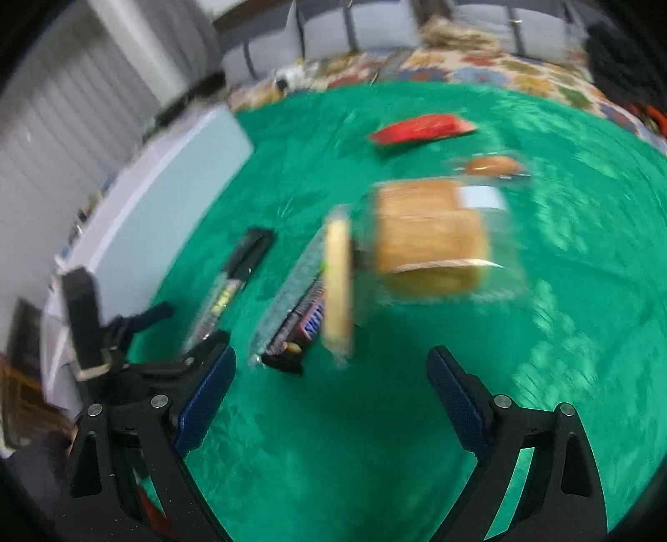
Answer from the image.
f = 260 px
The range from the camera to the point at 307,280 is 21 centimetres.
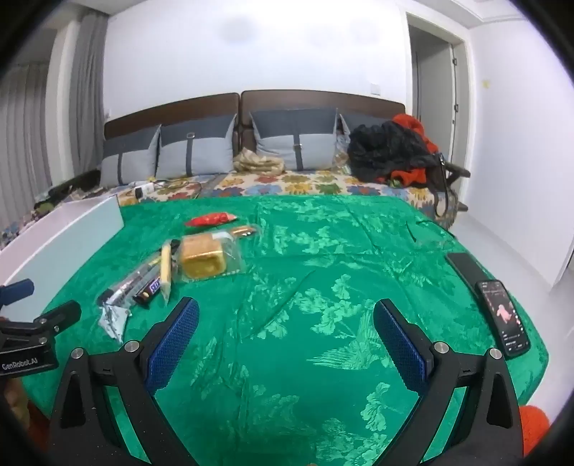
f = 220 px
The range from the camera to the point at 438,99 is 166 centimetres.
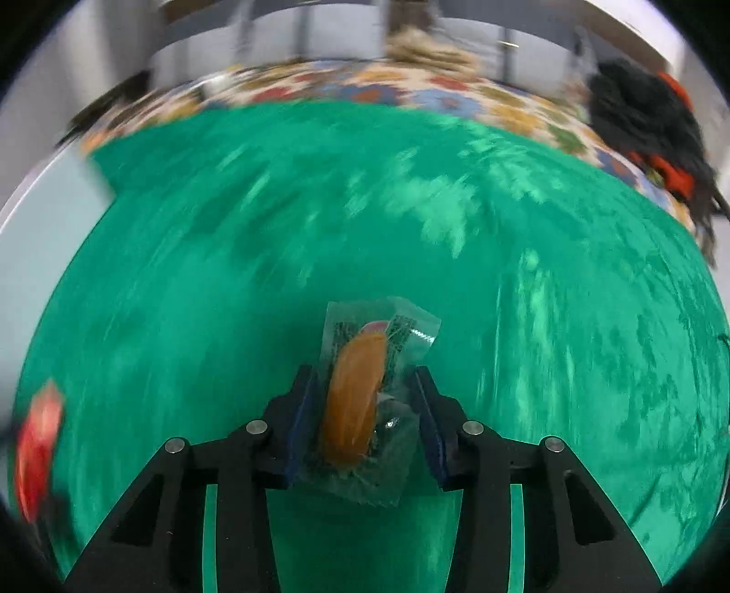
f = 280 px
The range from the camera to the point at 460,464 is 7 centimetres.
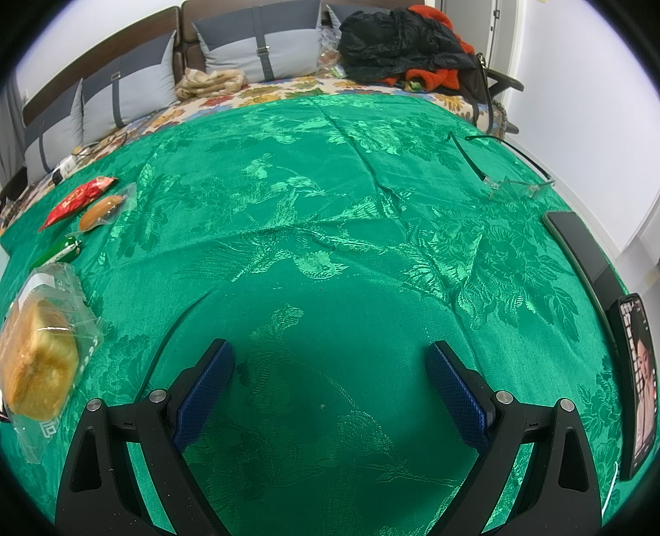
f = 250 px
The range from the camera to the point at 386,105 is 36 centimetres.
